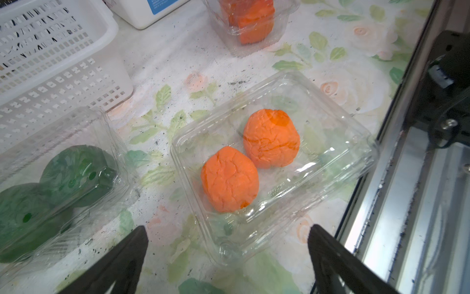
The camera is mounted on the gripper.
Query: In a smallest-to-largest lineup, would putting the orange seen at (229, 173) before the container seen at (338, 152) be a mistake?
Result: no
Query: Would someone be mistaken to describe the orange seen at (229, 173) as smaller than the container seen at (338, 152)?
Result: no
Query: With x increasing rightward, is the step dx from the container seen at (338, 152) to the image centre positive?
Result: no
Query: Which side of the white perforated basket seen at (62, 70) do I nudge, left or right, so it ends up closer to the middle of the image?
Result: left
